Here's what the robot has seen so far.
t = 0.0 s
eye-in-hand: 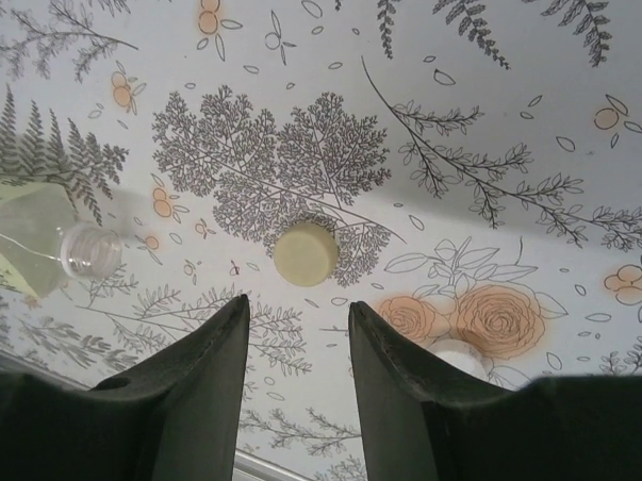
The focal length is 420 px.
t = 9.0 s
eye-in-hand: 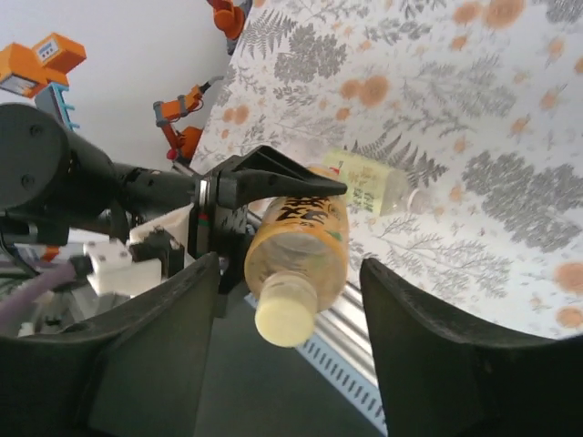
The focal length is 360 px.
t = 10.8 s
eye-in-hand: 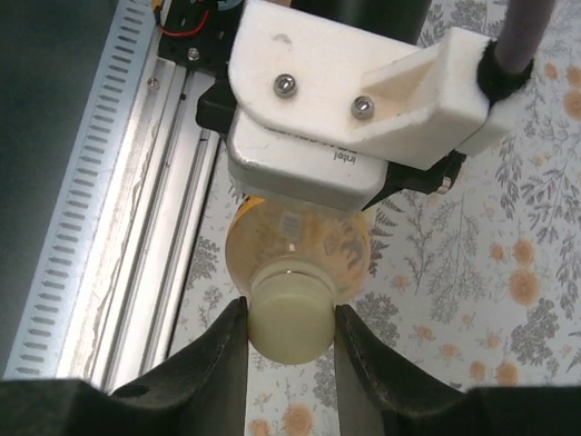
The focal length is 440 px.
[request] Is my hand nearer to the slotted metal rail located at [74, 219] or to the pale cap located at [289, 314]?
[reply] the pale cap
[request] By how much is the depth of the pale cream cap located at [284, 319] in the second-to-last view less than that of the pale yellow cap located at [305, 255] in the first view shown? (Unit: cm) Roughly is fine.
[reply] 3 centimetres
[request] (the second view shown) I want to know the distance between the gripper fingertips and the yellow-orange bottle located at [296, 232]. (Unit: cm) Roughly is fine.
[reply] 5 centimetres
